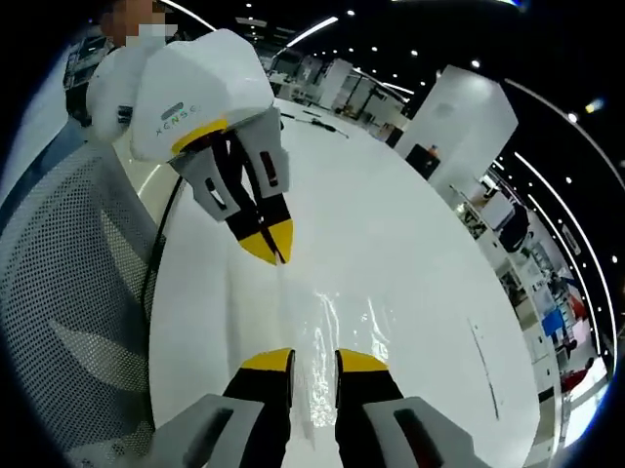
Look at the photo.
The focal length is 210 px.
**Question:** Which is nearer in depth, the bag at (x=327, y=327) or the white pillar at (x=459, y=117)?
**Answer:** The bag

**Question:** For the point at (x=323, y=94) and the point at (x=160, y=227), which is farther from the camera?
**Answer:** The point at (x=323, y=94)

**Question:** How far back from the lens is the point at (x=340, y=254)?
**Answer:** 1 foot

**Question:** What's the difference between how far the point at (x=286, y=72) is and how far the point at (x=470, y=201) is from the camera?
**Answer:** 7 feet

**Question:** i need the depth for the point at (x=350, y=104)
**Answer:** 14 feet

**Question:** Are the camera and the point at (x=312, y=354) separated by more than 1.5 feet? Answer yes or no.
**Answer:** No

